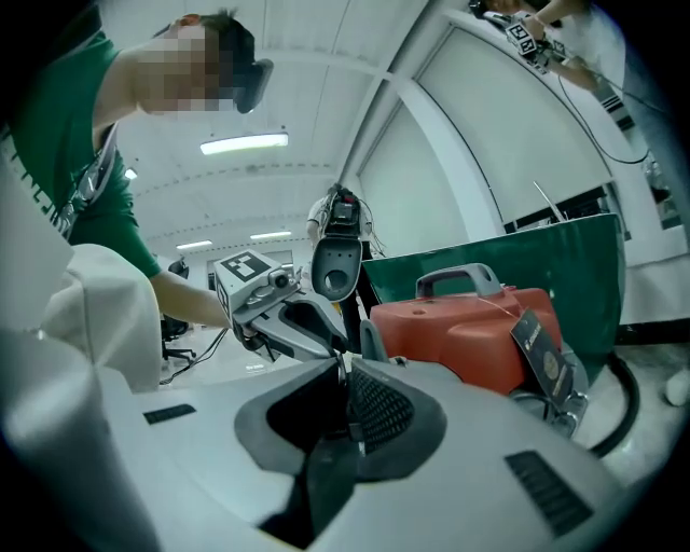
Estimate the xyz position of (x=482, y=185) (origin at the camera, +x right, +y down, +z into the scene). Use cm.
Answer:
(91.8, -62.1, 80.1)

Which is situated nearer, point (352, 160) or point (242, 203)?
point (352, 160)

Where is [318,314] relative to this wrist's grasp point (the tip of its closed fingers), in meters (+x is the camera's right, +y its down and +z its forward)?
(-0.025, -0.010, 0.093)

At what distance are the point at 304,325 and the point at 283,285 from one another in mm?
63

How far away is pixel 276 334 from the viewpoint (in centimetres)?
16.2

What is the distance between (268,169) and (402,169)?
2.22 meters

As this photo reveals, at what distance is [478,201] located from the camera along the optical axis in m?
0.82

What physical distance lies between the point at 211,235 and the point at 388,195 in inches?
176.86

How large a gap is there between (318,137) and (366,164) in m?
0.86

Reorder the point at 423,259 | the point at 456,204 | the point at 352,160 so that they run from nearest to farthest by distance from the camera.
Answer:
the point at 423,259
the point at 456,204
the point at 352,160

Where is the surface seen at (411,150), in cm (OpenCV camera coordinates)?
(72.5, -139.3, 141.6)

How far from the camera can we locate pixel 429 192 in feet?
4.43

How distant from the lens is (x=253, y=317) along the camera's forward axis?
6.97 inches

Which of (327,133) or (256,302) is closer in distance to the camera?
(256,302)

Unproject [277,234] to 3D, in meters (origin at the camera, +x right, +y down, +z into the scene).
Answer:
(-1.873, -1.273, 4.334)

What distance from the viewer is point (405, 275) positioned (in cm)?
62.9

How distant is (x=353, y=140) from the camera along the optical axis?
2.00 metres

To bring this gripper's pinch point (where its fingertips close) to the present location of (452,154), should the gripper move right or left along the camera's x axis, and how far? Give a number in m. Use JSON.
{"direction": "right", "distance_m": 0.800}

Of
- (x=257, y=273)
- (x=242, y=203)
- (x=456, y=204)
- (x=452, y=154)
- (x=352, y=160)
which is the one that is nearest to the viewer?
(x=257, y=273)

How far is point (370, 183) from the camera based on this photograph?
2.33m

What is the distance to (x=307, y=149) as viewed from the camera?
87.45 inches

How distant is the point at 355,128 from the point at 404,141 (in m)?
0.82

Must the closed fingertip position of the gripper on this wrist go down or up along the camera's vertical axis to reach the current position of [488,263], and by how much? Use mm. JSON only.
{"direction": "up", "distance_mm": 96}

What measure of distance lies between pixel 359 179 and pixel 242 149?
6.544 feet

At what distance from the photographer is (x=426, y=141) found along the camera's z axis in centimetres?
120.9

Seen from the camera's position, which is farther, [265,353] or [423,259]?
[423,259]

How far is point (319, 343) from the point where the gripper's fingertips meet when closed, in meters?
0.05
